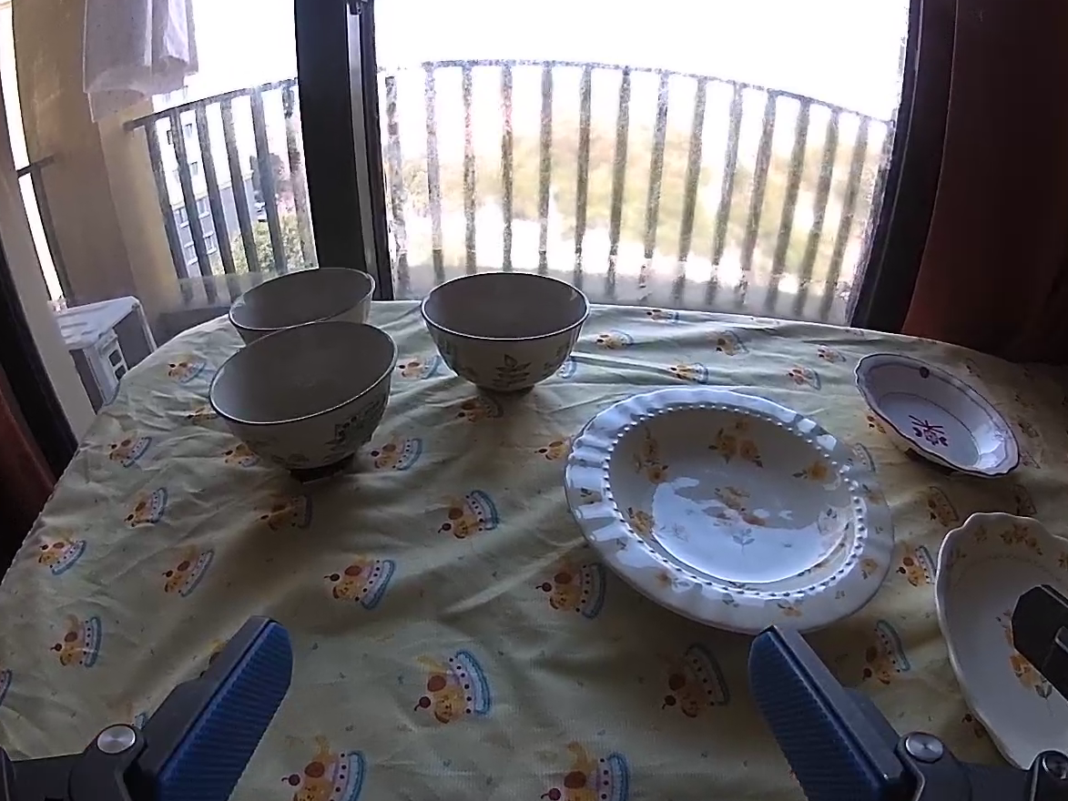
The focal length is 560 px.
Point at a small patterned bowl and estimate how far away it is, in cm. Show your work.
Pixel: (484, 341)
Edges: (430, 332), (578, 332)
Span in the image = 578 − 430 = 148 px
True span ≈ 10.4 cm
Depth = focal length × true span ÷ span in the image = 560 × 10.4 ÷ 148 = 39.4 cm
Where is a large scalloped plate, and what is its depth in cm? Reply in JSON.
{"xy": [737, 514], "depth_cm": 33.3}
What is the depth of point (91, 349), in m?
1.162
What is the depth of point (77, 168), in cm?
156.9
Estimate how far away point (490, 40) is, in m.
0.554
